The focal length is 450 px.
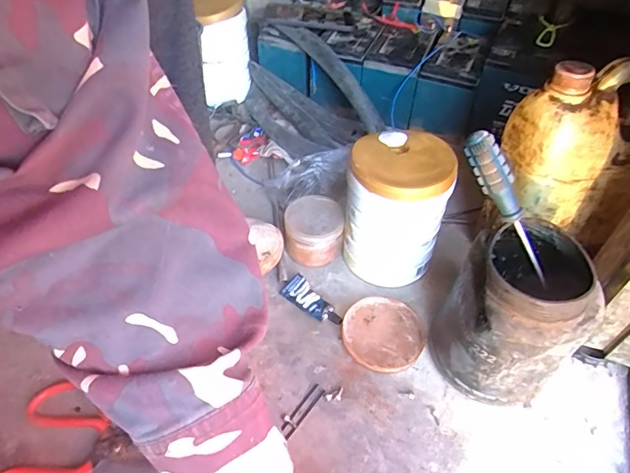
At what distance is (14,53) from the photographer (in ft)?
0.632

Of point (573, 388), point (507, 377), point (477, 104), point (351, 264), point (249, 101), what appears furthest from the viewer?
point (249, 101)

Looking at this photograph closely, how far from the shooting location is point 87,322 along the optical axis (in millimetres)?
246

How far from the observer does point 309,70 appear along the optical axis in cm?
83.2

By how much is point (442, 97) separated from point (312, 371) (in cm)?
52.0

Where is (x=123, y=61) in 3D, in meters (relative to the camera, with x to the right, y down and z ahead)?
(-0.096, -0.088, 0.226)

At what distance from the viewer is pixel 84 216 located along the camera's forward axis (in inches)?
9.00

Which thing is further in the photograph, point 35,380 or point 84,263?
point 35,380

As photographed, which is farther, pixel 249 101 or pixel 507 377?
pixel 249 101

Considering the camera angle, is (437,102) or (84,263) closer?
(84,263)

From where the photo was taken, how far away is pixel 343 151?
729mm

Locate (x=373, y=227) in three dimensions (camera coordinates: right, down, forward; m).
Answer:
(0.073, -0.011, 0.563)

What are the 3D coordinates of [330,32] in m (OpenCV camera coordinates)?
(0.028, -0.379, 0.840)

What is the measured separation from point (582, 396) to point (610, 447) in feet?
0.179

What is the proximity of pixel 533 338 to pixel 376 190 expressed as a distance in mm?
216

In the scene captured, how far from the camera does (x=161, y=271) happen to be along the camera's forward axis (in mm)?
265

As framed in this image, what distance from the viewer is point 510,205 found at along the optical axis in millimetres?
438

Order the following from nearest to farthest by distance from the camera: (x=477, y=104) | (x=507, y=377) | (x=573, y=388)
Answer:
1. (x=507, y=377)
2. (x=573, y=388)
3. (x=477, y=104)

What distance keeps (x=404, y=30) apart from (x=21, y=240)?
78.9 cm

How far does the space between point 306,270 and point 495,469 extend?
325mm

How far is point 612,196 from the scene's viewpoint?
53.1cm

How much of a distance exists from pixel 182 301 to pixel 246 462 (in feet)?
0.312

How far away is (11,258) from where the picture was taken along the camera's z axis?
22.8cm
